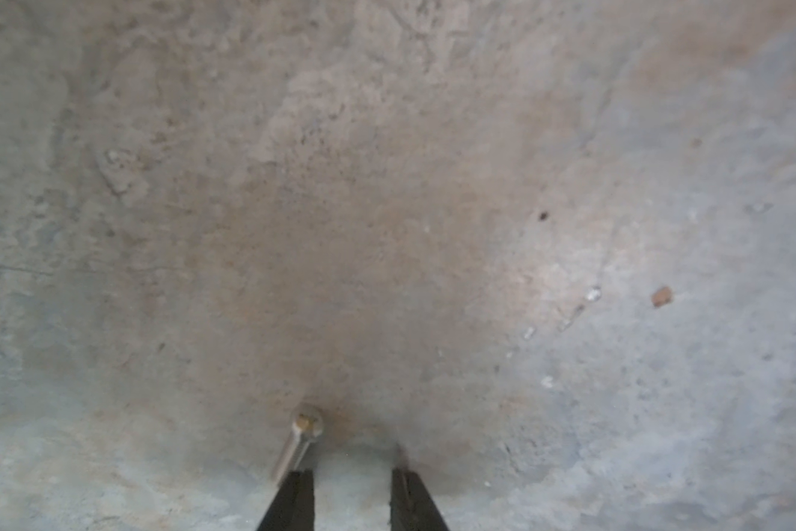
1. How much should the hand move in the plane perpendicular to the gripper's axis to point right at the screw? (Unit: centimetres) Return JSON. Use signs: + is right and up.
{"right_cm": -1.1, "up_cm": 1.6}
